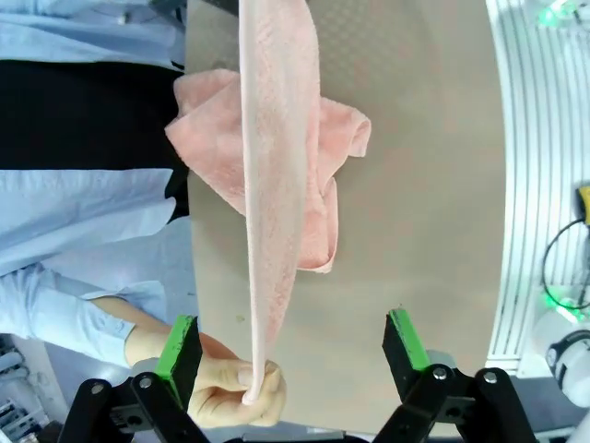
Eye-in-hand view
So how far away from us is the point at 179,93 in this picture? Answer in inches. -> It's roughly 24.0 in from the lens.
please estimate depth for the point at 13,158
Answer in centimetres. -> The point at 13,158 sits about 33.1 cm away.
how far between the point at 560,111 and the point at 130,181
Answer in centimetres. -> The distance is about 88.2 cm.
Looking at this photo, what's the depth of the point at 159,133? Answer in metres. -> I'd estimate 0.579 m.
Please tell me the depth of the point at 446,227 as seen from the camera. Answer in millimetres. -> 515 mm or so.
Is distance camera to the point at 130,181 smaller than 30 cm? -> No.
